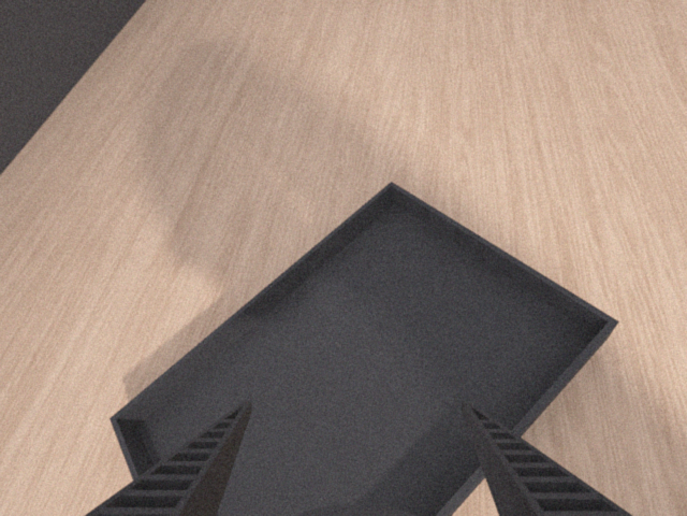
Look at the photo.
So how far away from us is the tray at (371,367) in this picture?
=> About 251 mm
what is distance of point (632,197) to the camera
=> About 273 mm
Tell me the distance from the viewpoint to point (402,23).
=> About 480 mm
Say how far the tray at (371,367) is from point (666,294).
=> About 177 mm
So how far away from us is point (274,490) in this picture?
=> About 225 mm
is point (588,38) closer than 300 mm to the camera
Answer yes or no.
=> No
